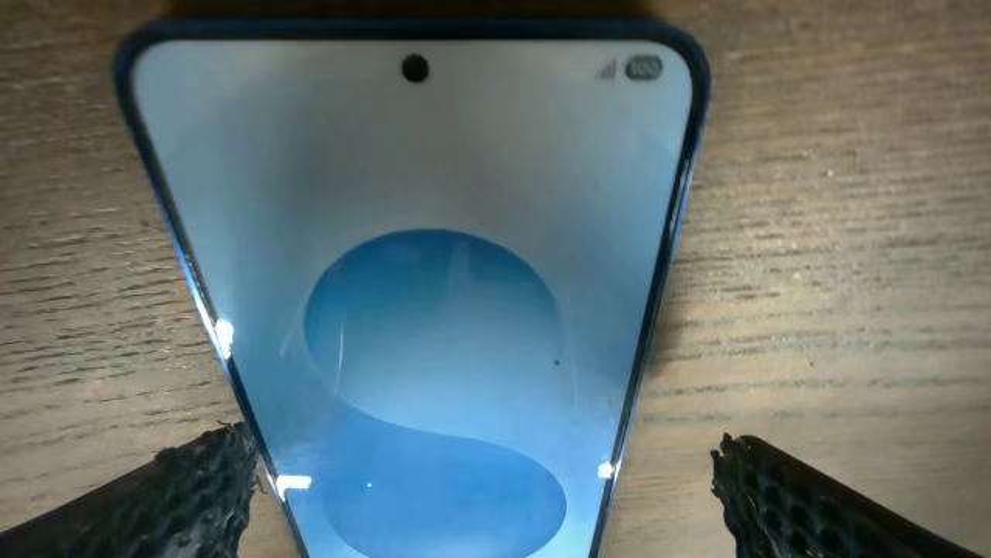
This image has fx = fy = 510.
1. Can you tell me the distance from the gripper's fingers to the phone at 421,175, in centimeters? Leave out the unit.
5.5
